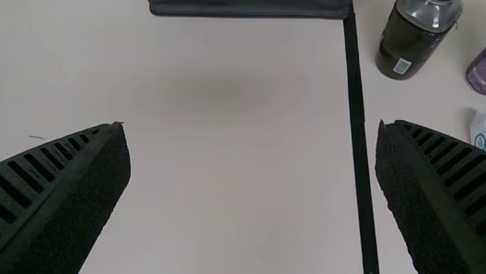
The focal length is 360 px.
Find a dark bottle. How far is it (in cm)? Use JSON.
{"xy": [426, 11], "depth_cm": 38.9}
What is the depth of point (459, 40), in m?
0.531
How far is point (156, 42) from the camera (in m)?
0.526
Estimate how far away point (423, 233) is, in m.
0.079
